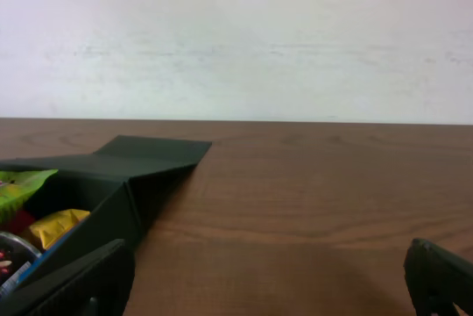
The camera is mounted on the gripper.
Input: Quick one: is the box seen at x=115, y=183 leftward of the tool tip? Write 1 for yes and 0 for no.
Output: 1
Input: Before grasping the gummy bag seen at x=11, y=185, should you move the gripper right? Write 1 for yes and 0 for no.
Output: 0
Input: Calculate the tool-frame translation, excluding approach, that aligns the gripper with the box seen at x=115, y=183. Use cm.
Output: 15.6 centimetres left; 7.4 centimetres down
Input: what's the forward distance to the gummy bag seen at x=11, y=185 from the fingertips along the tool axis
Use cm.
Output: around 15.0 centimetres
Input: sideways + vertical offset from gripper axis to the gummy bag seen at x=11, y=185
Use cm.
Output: 23.3 centimetres left; 6.0 centimetres down
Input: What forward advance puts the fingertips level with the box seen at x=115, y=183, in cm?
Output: around 18.0 centimetres
